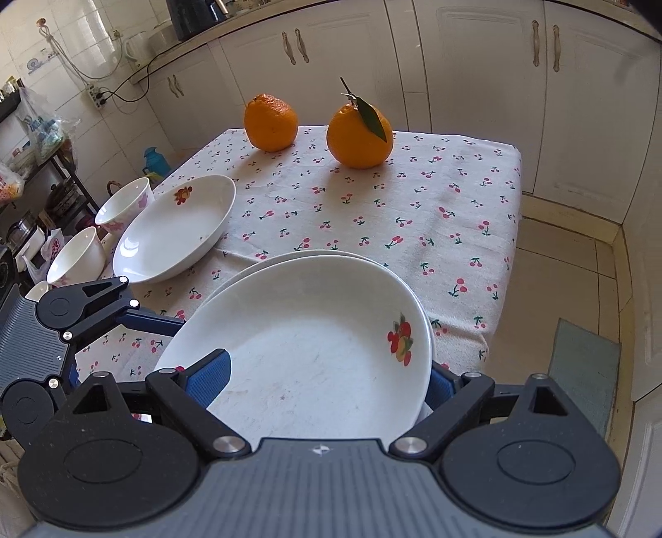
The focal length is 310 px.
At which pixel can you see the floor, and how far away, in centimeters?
(579, 265), 74.9 centimeters

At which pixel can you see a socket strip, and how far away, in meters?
(97, 97), 1.163 meters

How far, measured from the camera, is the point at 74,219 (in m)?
1.284

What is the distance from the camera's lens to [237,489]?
0.043m

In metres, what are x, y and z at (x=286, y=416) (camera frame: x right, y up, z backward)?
(-0.017, -0.067, -0.146)

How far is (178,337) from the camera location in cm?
18.4

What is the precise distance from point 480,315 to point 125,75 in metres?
2.116

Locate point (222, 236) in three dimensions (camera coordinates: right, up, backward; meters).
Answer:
(-0.113, 0.056, -0.339)

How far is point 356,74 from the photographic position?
2.855 ft

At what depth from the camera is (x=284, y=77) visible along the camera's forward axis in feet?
3.308

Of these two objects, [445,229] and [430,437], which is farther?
[445,229]

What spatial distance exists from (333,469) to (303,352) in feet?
0.396

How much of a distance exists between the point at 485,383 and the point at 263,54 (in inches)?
51.43

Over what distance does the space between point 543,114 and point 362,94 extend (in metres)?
0.613

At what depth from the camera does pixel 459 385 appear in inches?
3.66

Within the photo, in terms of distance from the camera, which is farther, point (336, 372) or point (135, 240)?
point (135, 240)

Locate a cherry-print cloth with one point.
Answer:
(372, 215)

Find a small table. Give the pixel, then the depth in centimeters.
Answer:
(475, 174), 30.4 centimeters

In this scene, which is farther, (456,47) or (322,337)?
(456,47)

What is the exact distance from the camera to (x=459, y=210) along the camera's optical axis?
27.6 cm

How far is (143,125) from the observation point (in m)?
1.531

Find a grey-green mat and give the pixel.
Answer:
[584, 364]
